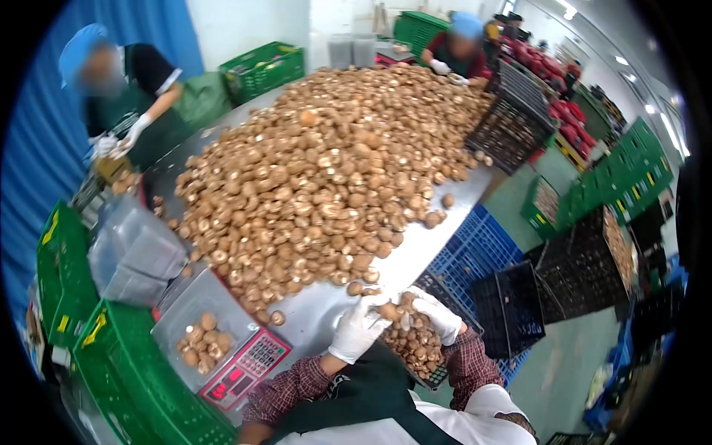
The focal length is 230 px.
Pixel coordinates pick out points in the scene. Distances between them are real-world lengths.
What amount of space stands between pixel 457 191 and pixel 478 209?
0.936 meters

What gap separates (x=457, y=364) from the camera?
13.06 inches

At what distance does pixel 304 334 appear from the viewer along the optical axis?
1.784 ft

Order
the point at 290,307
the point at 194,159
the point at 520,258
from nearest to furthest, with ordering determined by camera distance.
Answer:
the point at 290,307 → the point at 194,159 → the point at 520,258

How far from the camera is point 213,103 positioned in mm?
1243

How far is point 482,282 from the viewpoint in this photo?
120.7cm

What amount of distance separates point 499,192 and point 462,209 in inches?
62.06

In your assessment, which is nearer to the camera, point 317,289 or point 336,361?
point 336,361

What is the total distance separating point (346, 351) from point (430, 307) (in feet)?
0.532

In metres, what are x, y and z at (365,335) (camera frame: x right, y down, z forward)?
(0.032, 0.205, 0.346)

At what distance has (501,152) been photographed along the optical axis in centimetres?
83.4

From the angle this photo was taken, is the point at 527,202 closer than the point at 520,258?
No

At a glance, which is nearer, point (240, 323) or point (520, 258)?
point (240, 323)

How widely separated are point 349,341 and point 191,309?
39.7 cm

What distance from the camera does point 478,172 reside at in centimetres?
88.6

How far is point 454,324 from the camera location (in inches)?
13.66

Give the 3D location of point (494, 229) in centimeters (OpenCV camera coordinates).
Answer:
(113.9, 12.3, 148.7)

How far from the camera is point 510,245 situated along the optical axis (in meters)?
1.454

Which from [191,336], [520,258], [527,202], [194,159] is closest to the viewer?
[191,336]

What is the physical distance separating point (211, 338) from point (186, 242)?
36.1 centimetres

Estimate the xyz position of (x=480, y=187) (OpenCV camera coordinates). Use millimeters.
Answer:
(553, -110, 822)

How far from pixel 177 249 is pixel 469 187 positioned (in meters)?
1.032

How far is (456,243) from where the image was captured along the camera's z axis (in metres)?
1.404
